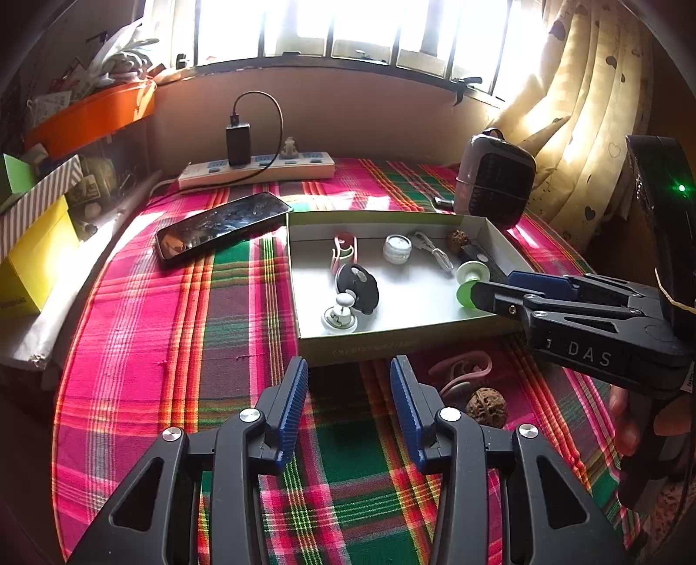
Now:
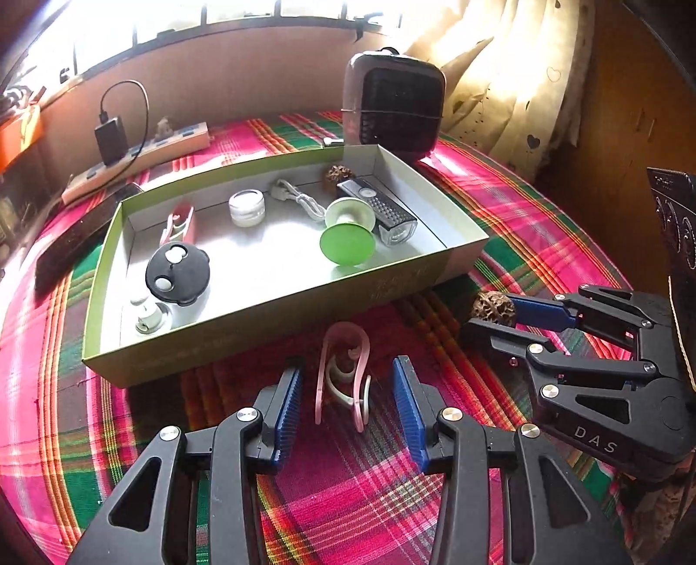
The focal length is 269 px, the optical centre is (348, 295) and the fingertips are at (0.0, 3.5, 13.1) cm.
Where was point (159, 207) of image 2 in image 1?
[317, 227]
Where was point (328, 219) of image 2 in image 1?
[459, 273]
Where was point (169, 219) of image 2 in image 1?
[336, 242]
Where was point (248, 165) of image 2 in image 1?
[396, 214]
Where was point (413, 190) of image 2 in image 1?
[507, 258]
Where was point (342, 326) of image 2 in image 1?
[478, 353]
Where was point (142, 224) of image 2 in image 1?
[297, 236]
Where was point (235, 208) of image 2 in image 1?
[392, 248]
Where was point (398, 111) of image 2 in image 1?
[500, 191]
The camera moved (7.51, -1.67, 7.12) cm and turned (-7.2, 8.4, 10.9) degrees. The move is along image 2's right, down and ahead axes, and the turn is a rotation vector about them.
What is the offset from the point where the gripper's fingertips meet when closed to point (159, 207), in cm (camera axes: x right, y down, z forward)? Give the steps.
Match in image 1: (317, 227)
Lens distortion: too large to triangulate
Depth ≈ 17.4 cm
Right of the camera ≈ -15.7 cm
Down from the camera ≈ -7.3 cm
Offset = (right, down, depth) - fingertips = (-15.7, -7.3, 17.4) - (0.0, 3.5, 13.1) = (-15.7, -10.8, 4.3) cm
Would the fingertips close on that exact spot? no
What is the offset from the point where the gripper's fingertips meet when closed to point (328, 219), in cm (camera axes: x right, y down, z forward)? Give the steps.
Match in image 1: (459, 273)
Lens distortion: too large to triangulate
Depth ≈ 17.3 cm
Right of the camera = (x - centre x) * depth / focal length = (328 - 348) * 17.3 / 269 = -1.3 cm
Down from the camera = (y - centre y) * depth / focal length = (219 - 295) * 17.3 / 269 = -4.9 cm
Offset = (right, down, depth) - fingertips = (-1.3, -4.9, 17.3) - (0.0, 3.5, 13.1) = (-1.3, -8.4, 4.2) cm
Would the fingertips close on that exact spot? no
